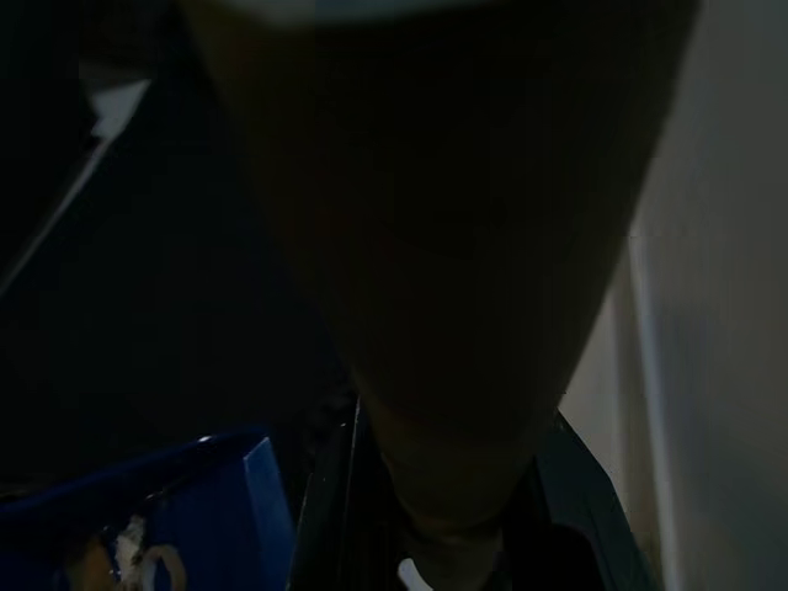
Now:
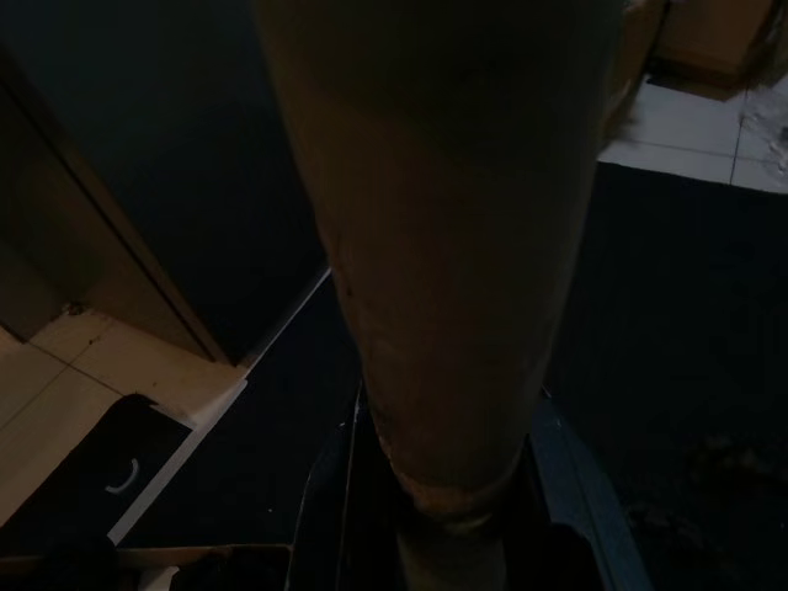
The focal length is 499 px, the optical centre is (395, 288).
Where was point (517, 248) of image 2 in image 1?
on the gripper
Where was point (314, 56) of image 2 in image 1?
on the gripper
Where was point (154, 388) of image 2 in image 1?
out of view
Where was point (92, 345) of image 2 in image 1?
out of view
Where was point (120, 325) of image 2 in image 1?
out of view
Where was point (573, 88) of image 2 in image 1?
on the gripper
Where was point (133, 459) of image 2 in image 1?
out of view
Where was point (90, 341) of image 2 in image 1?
out of view
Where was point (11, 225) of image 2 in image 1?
out of view
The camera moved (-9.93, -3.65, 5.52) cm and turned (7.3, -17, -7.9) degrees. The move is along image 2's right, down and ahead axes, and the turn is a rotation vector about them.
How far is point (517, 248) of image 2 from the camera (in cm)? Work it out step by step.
In image 1: it moves with the camera, so can't triangulate
Estimated depth ≈ 5.0 cm
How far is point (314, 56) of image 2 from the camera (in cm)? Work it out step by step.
In image 1: it moves with the camera, so can't triangulate
Estimated depth ≈ 4.5 cm
